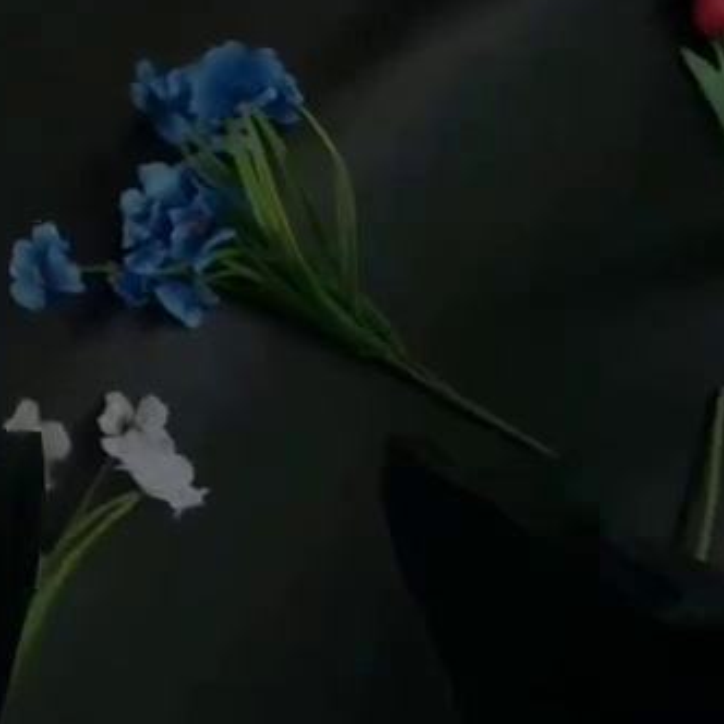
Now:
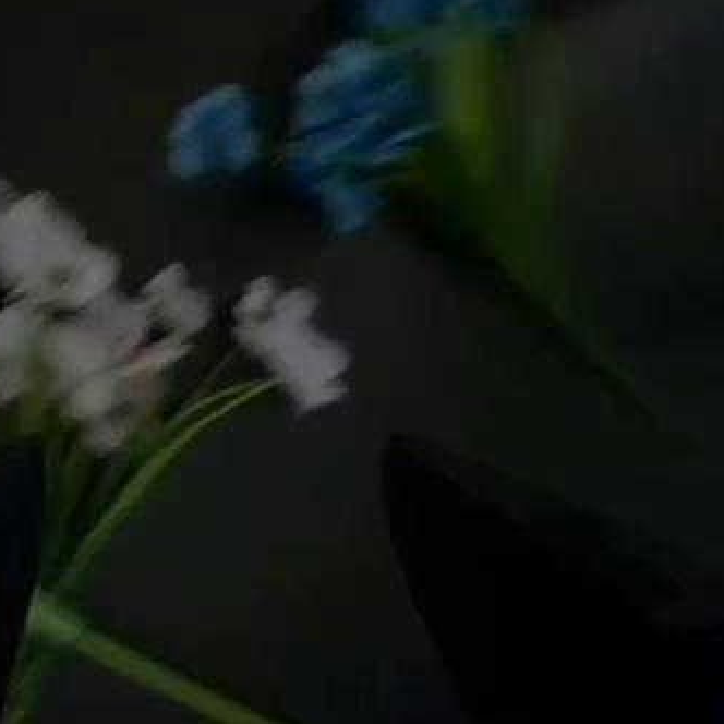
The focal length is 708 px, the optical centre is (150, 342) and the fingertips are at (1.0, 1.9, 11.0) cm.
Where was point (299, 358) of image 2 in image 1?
[162, 466]
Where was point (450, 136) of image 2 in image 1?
[258, 230]
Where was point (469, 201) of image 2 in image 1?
[290, 284]
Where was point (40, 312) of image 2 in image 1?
out of view
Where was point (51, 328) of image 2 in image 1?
out of view
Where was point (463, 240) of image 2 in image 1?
[296, 317]
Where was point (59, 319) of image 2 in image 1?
out of view
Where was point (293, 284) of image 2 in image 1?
[143, 394]
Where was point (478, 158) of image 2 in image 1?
[292, 241]
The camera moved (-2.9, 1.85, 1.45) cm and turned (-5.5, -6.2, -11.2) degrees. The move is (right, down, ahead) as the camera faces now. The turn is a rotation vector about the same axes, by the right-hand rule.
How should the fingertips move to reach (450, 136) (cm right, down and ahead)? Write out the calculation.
Same point in image 1: (258, 230)
Lens distortion: small
Corrected for the turn = (258, 230) rotated by (5.5, 6.2, 11.2) degrees = (368, 188)
Parallax in x = 368 - 450 = -82 px
Pixels from centre = 368 - 150 = 218 px
Depth = (focal length * move right - pixels from centre * move ahead) / parallax = (708 * (-2.9) - 218 * 1.45) / (-82) = (-2053.2 - 316.1) / (-82) = -2369.3 / (-82) = 28.9 cm
Right of the camera = (x - centre x) * depth / focal length = (450 - 150) * 28.9 / 708 = 12.2 cm
Down from the camera = (y - centre y) * depth / focal length = (136 - 342) * 28.9 / 708 = -8.4 cm
From the fingertips = (right, down, depth) - fingertips = (12.2, -8.4, 28.9) - (1.0, 1.9, 11.0) = (11.2, -10.3, 17.9) cm
Between the fingers? no
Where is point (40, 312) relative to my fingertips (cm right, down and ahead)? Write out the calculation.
Same point in image 1: out of view, so can't triangulate
Depth by eye ~ 27.0 cm
Right of the camera = (x - centre x) * depth / focal length = (40 - 150) * 27.0 / 708 = -4.2 cm
Down from the camera = (y - centre y) * depth / focal length = (312 - 342) * 27.0 / 708 = -1.1 cm
From the fingertips = (right, down, depth) - fingertips = (-4.2, -1.1, 27.0) - (1.0, 1.9, 11.0) = (-5.2, -3.0, 16.0) cm
Between the fingers? no
